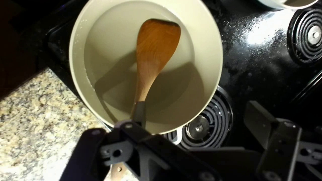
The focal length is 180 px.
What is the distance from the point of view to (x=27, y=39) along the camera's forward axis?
0.32 metres

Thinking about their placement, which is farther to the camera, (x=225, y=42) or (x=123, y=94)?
(x=225, y=42)

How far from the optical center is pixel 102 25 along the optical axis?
337 millimetres

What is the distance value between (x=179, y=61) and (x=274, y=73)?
0.32 m

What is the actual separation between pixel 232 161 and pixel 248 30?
18.88 inches

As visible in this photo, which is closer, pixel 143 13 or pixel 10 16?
pixel 143 13

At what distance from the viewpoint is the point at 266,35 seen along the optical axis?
0.51m

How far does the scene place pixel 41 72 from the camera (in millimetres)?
392

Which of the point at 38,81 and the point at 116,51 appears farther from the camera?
the point at 38,81

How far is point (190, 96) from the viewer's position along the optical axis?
1.239 ft

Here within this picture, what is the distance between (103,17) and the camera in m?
0.33

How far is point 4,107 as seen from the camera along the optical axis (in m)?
0.38

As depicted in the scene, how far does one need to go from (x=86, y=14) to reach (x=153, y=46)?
0.14m

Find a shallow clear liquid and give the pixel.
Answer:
(113, 35)

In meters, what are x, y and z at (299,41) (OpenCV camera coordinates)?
(0.402, -0.143, 0.541)

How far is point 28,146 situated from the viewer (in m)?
0.41

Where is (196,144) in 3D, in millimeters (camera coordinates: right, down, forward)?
(88, 136, 472)

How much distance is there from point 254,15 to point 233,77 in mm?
170
